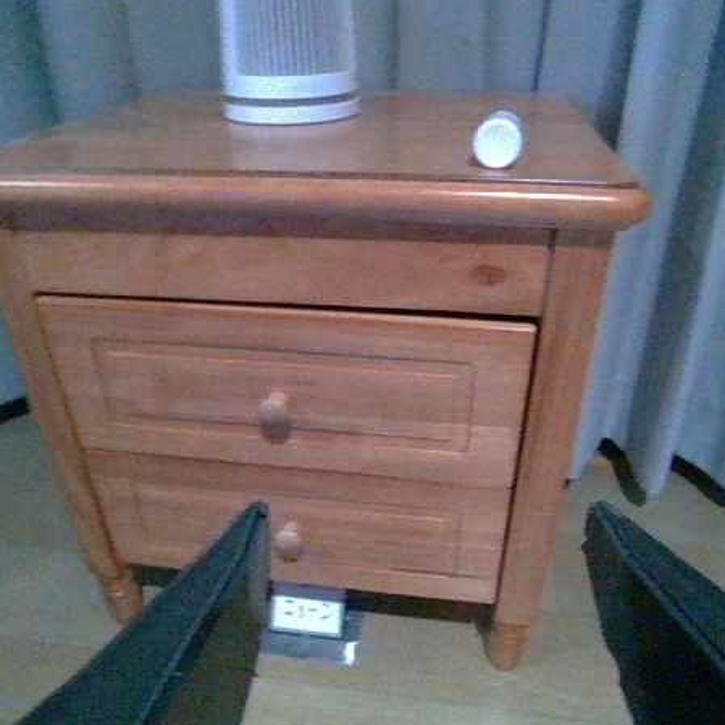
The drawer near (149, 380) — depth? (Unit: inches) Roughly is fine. Estimated at 21 in.
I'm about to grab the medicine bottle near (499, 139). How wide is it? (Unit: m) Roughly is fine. Probably around 0.03 m.
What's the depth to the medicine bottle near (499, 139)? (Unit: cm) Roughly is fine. Looks like 42 cm.
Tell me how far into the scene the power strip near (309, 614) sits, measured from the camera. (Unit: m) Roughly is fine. Roughly 0.69 m from the viewpoint.
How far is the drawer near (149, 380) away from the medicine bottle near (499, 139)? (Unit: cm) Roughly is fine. Somewhere around 33 cm.
